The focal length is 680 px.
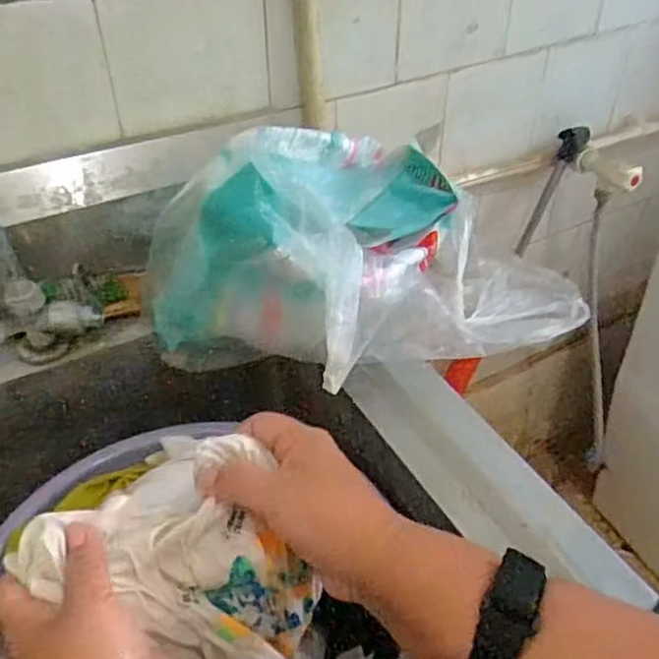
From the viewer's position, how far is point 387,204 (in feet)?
1.869

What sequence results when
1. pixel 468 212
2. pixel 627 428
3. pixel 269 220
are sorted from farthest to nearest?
pixel 627 428, pixel 468 212, pixel 269 220

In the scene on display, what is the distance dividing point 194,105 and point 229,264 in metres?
0.220

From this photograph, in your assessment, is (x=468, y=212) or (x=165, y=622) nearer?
(x=165, y=622)

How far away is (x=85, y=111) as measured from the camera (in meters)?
0.589

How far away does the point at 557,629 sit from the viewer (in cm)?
32.8

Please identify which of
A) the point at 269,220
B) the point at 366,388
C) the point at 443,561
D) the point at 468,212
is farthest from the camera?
the point at 468,212

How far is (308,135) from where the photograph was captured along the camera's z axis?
1.802 ft

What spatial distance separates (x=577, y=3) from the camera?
31.09 inches

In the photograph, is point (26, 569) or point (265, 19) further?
point (265, 19)

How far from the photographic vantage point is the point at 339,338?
493 mm

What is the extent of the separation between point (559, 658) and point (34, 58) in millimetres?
558

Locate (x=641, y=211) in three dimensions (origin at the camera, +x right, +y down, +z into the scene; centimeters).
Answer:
(61.6, -23.2, 133.2)

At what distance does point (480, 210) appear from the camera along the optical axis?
0.907 meters

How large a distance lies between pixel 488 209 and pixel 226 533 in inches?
25.48

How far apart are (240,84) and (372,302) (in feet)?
0.906

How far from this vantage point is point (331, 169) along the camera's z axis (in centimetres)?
56.4

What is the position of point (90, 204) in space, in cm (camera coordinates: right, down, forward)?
(-20.8, -10.9, 58.7)

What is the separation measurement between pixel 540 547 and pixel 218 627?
0.687ft

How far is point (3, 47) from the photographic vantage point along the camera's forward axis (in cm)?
52.9

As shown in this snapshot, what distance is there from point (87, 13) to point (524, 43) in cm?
49.6

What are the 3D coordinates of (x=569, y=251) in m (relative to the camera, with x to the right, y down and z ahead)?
(0.373, -0.122, 1.051)

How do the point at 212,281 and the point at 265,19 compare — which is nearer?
the point at 212,281
